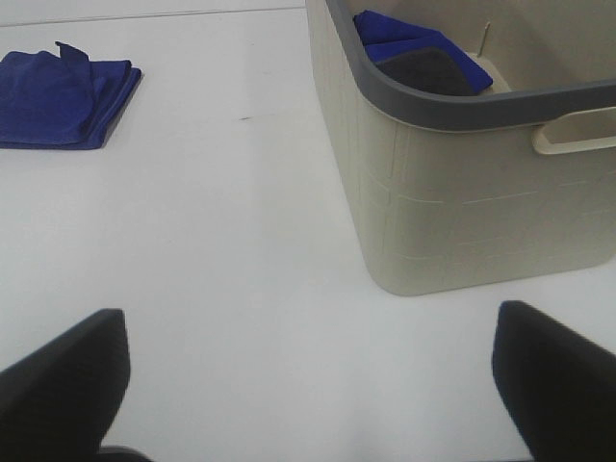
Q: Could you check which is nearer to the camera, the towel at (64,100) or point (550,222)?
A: Closer: point (550,222)
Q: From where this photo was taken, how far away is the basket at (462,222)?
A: It's roughly 31.4 centimetres from the lens.
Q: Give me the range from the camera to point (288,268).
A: I'd say 42.1 centimetres.
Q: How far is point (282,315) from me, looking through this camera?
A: 39.3 centimetres.
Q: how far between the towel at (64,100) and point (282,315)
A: About 35.3 centimetres apart.
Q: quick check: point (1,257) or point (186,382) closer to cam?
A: It looks like point (186,382) is nearer.
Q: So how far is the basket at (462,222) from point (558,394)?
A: Looks like 22.7 centimetres.
